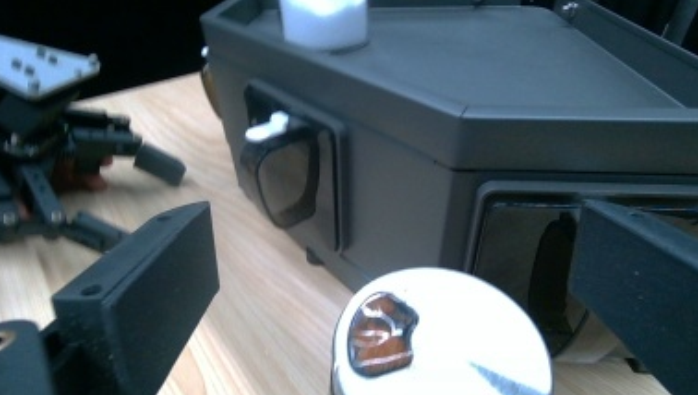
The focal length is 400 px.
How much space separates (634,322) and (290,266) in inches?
7.81

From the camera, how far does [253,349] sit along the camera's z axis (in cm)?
20.5

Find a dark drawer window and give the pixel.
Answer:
(288, 172)

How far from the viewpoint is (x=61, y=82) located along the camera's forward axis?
231 mm

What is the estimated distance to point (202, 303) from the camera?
79mm

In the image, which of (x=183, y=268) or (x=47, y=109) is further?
(x=47, y=109)

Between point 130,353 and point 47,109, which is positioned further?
point 47,109

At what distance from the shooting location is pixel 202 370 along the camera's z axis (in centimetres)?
19.6

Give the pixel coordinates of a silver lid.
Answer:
(442, 347)

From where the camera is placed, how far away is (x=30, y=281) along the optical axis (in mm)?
238

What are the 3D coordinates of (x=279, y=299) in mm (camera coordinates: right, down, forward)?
(-39, 58, 229)

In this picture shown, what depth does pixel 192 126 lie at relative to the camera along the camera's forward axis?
0.383m

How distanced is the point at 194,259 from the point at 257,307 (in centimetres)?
15.9

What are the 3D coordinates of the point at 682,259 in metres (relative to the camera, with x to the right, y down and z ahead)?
(0.052, 0.010, 0.062)

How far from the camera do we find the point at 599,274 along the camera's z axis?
7.9cm

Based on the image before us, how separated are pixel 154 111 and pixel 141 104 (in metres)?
0.027

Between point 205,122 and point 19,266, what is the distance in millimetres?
193

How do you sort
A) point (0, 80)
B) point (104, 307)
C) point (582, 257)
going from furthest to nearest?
1. point (0, 80)
2. point (582, 257)
3. point (104, 307)

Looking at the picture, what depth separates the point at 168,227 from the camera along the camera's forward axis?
71 millimetres
